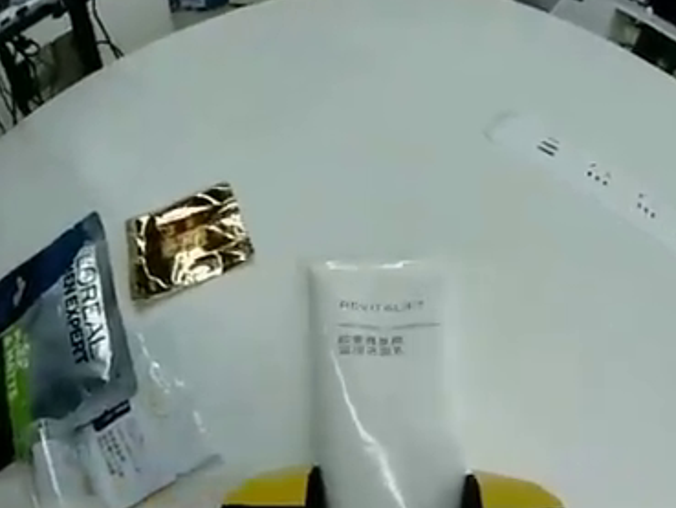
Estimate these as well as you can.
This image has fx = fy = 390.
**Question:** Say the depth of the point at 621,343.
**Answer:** 143 millimeters.

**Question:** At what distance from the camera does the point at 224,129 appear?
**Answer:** 255 millimeters.

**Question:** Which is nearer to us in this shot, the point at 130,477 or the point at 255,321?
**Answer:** The point at 130,477.

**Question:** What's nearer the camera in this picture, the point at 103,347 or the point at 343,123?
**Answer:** The point at 103,347.

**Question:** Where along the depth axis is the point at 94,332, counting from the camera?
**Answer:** 151 millimeters.

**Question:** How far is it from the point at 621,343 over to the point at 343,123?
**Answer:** 214 millimeters.

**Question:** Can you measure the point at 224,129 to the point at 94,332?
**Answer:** 162 millimeters.

